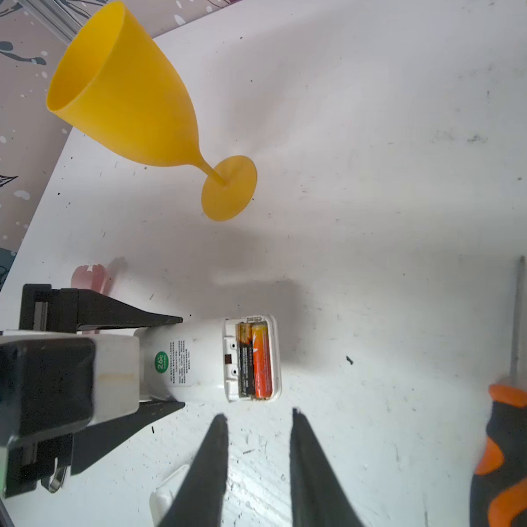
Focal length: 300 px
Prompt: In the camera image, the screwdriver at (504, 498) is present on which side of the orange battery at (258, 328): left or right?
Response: right

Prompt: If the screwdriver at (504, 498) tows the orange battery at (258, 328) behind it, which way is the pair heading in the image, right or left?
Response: right

